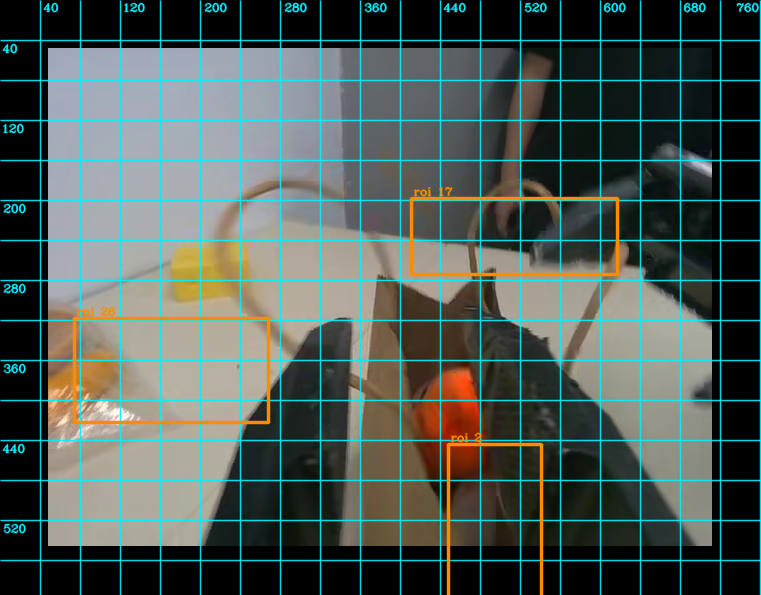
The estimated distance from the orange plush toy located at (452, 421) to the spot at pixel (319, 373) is 14.6 centimetres.
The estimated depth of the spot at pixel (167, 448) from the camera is 32.3 centimetres.
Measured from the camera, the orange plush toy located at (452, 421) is 20.3 centimetres away.
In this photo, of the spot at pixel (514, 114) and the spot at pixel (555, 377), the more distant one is the spot at pixel (514, 114).
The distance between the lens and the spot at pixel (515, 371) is 7.2 centimetres.
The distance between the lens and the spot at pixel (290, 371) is 7.6 centimetres.
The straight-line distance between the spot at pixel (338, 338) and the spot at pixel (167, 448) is 30.7 centimetres.
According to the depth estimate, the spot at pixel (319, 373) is 7.3 centimetres from the camera.
